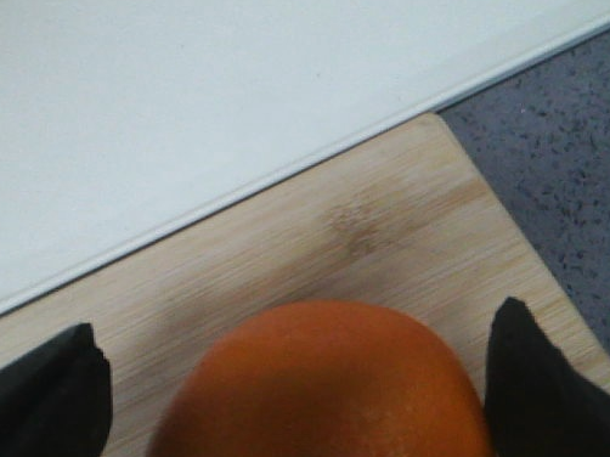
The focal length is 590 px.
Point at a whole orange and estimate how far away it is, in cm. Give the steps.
Pixel: (323, 438)
Opposite edges: (158, 430), (486, 430)
Span in pixels = 486 - 158 = 328 px
Real span: about 6.4 cm
Depth = focal length * real span / span in pixels = 590 * 6.4 / 328 = 11.5 cm
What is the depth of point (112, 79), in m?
0.22
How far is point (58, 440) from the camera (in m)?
0.09
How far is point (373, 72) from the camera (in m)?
0.21
